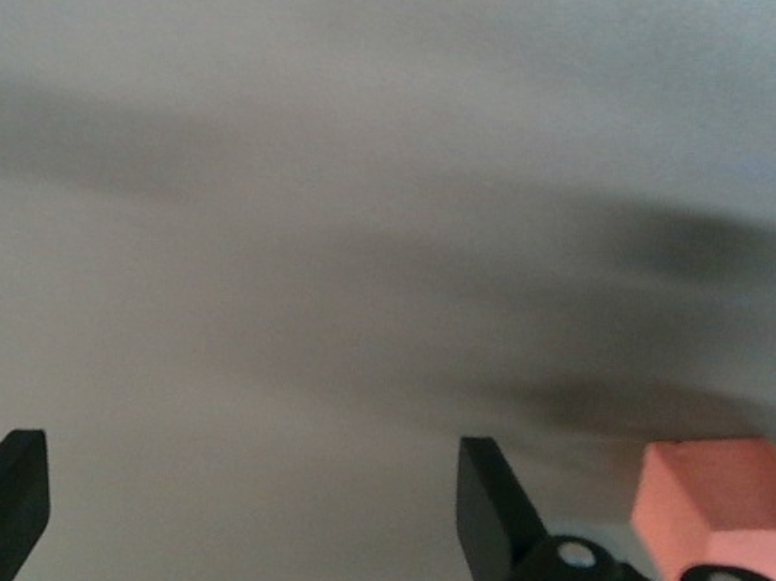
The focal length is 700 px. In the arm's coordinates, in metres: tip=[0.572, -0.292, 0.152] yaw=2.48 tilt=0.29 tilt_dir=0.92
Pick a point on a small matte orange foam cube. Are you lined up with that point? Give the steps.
Small matte orange foam cube: at (719, 501)
Spot straight below the gripper: (271, 220)
Offset right in the image ≈ 0.203 m
Offset up in the image ≈ -0.127 m
Image right, in the arm's axes = (cos(yaw), sin(yaw)) = (cos(2.48), sin(2.48)) = (-0.789, 0.614)
Image up, in the arm's axes = (-sin(yaw), cos(yaw)) = (-0.614, -0.789)
Move = offset right × image right + offset up × image up = 0.203 × (-0.789, 0.614) + (-0.127) × (-0.614, -0.789) = (-0.082, 0.225) m
Target = tip + move = (0.572, -0.292) + (-0.082, 0.225) = (0.490, -0.067) m
Distance to move = √((-0.082)² + 0.225²) = 0.239 m
Lined up (within 0.02 m)? 0.239 ≥ 0.02, so no
